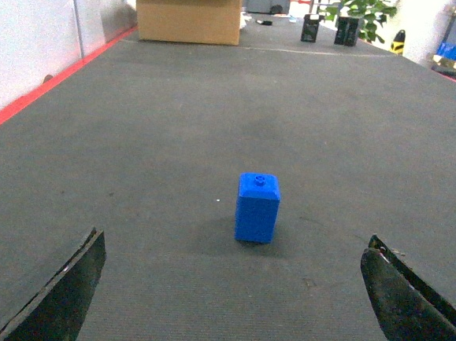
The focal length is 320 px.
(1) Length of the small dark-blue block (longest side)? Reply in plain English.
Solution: About 8.3 centimetres, I think.
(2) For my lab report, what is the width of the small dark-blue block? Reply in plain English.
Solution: It measures about 4.6 centimetres.
